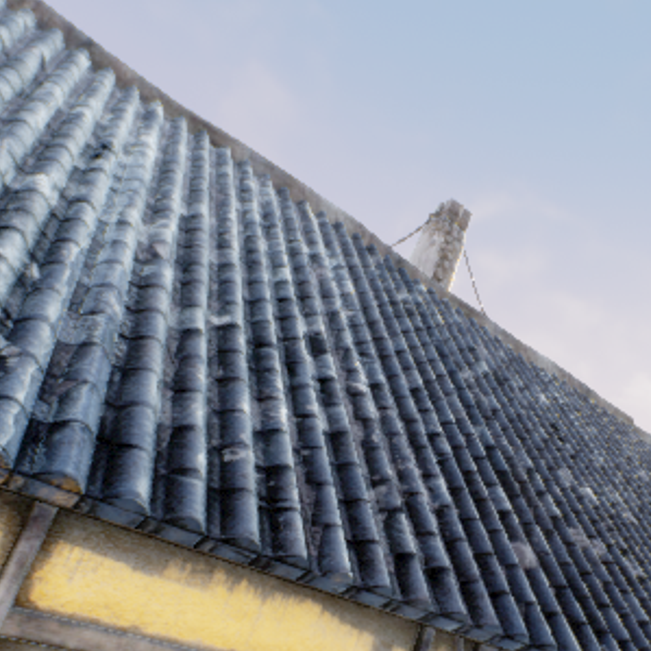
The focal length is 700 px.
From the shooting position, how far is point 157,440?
98.3 inches

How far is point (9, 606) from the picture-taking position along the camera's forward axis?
8.17 ft

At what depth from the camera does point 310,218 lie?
6.09 meters

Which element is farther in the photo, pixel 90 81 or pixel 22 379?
pixel 90 81

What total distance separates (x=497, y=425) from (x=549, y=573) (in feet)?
4.92

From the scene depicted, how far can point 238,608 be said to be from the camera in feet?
9.36

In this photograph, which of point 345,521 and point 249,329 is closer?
point 345,521

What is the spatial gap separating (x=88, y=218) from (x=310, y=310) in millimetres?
1339

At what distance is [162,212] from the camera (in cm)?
420

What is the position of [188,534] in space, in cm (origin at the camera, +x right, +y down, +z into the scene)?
(-42, 66, 222)

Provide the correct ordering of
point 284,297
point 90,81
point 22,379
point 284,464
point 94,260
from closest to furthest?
1. point 22,379
2. point 284,464
3. point 94,260
4. point 284,297
5. point 90,81

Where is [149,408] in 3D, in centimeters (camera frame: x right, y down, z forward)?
(-58, 30, 252)

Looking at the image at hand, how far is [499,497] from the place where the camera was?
375 centimetres

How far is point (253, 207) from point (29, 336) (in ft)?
9.71

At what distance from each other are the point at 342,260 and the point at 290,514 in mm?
3617

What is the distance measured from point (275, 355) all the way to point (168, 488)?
49.5 inches

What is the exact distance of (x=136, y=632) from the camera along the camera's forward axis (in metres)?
2.68

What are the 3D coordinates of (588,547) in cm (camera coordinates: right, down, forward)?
(162, 137, 395)

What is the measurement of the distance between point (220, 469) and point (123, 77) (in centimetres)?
425

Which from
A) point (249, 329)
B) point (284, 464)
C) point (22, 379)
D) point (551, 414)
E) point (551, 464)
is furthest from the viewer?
point (551, 414)

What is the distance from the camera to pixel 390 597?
247 cm

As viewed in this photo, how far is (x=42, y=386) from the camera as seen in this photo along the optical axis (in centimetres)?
241

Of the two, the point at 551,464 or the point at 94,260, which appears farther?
the point at 551,464
